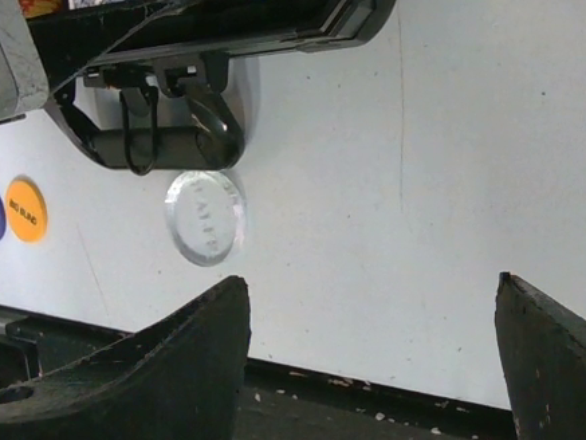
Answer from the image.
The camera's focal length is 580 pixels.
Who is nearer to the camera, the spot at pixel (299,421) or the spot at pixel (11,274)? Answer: the spot at pixel (299,421)
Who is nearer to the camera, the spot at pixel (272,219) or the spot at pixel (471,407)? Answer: the spot at pixel (471,407)
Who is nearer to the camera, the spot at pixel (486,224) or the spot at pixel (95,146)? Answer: the spot at pixel (486,224)
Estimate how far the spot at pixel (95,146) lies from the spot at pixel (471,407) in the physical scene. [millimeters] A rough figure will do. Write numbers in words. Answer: two hundred sixty-seven millimetres
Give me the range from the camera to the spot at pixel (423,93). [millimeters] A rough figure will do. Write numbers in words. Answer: two hundred sixty millimetres
